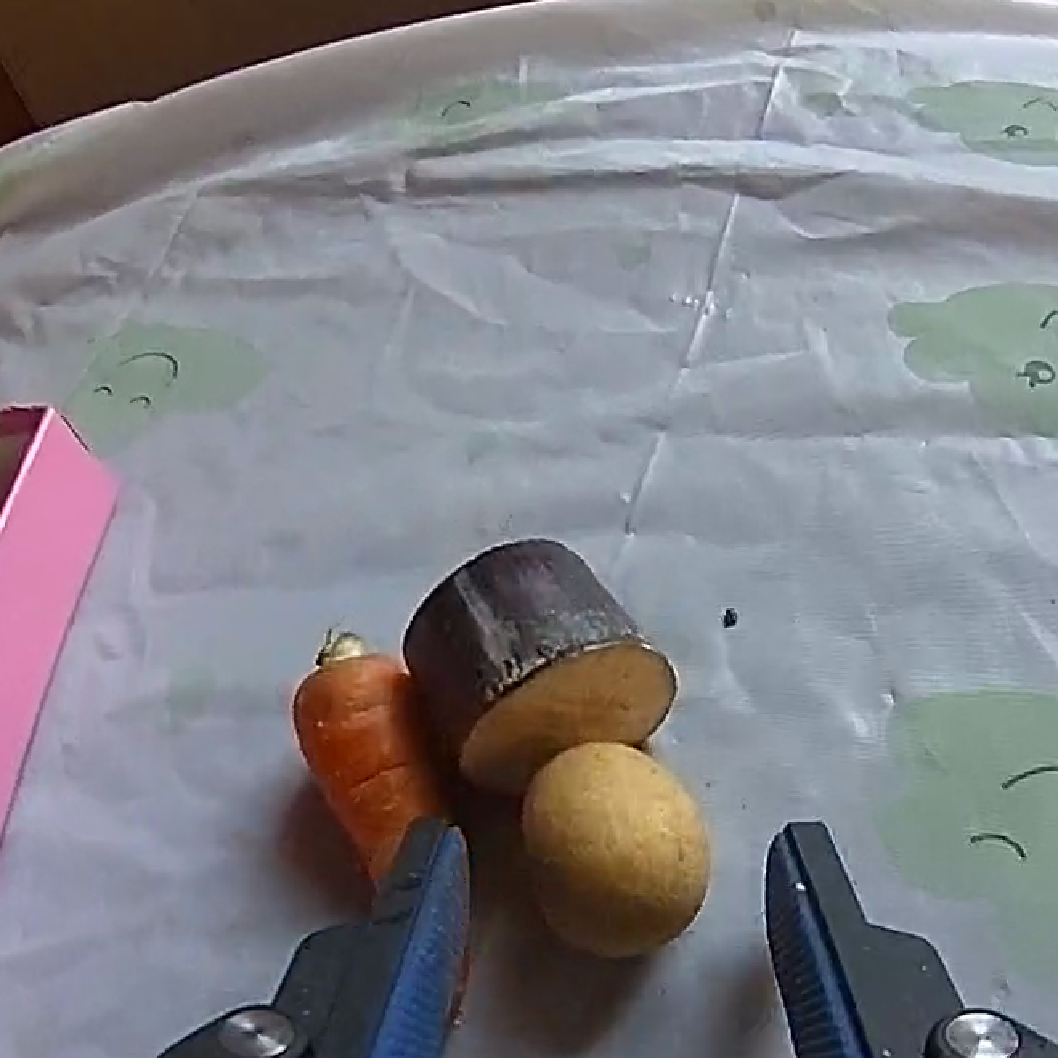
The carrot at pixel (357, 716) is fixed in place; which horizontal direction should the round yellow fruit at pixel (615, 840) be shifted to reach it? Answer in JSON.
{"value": "left"}
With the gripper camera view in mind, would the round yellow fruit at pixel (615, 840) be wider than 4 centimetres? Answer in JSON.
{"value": false}
